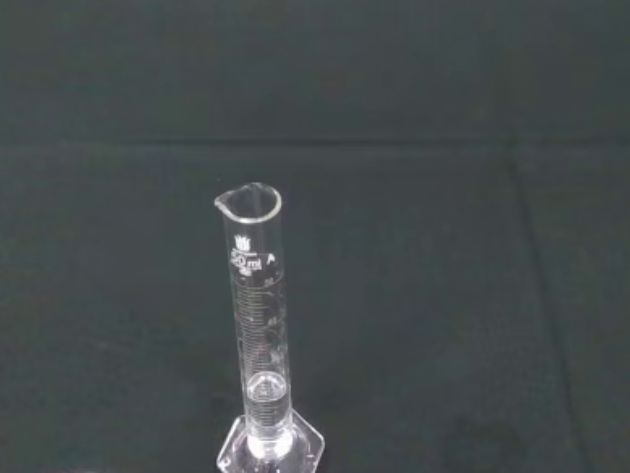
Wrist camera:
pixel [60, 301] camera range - 67.9 centimeters.
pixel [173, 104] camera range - 84.3 centimeters.
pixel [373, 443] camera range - 59.2 centimeters.
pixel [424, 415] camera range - 60.6 centimeters.
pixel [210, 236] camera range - 72.3 centimeters.
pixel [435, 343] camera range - 64.6 centimeters.
